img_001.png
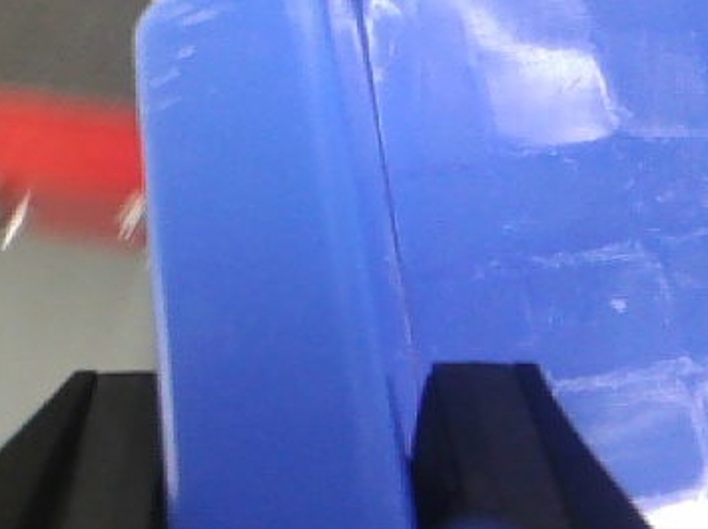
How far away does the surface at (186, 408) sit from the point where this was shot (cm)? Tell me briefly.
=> Looks like 8.5 centimetres.
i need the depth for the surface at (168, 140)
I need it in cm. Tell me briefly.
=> The camera is 9.0 centimetres from the surface at (168, 140).
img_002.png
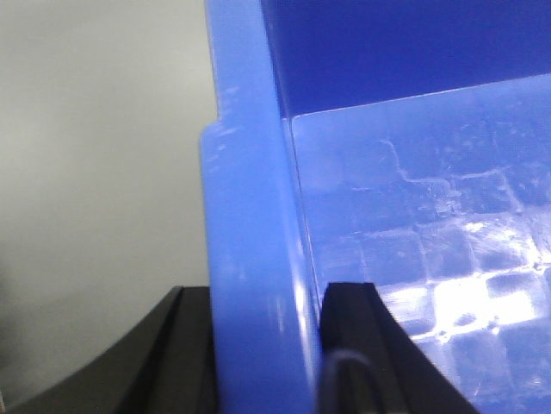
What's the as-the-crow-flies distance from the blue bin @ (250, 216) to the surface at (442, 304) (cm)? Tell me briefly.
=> Straight line: 20.7 centimetres.
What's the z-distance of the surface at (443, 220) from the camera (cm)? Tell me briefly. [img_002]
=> Somewhere near 26.8 centimetres.
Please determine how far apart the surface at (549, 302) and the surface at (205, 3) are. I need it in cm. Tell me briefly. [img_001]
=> roughly 19.9 centimetres
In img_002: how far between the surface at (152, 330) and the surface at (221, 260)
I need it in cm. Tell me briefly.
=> Close to 2.1 centimetres.
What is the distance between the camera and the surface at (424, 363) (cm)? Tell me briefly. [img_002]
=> About 7.5 centimetres from the camera.
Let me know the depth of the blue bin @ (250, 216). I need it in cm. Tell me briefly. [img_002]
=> I'd say 8.6 centimetres.
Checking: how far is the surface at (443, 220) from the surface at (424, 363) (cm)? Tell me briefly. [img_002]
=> Around 21.1 centimetres.
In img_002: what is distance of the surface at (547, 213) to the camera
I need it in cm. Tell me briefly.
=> Its depth is about 27.7 centimetres.
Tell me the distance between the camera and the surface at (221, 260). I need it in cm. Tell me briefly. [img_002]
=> I'd estimate 8.3 centimetres.
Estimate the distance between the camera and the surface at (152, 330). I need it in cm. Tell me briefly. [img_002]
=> 8.6 centimetres or so.
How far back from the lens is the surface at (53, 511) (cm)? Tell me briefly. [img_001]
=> 8.5 centimetres.
